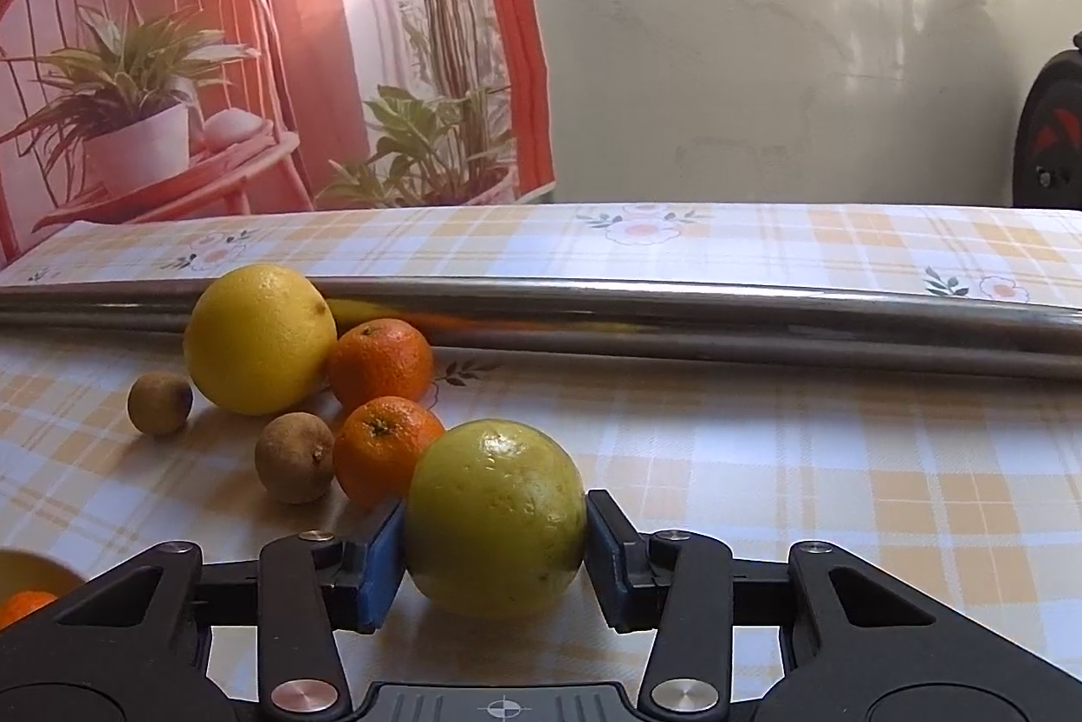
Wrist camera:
Tell me the move, in the camera's own directions (left/right, up/down, forward/back), that brings the tangerine at column 379, row 446 to where the yellow-green fruit at column 494, row 505 is.
Right by 3.3 centimeters, down by 0.2 centimeters, back by 6.2 centimeters.
Is a gripper opening of 6 centimeters wide enough to fit around the yellow-green fruit at column 494, row 505? (Y/N)
Y.
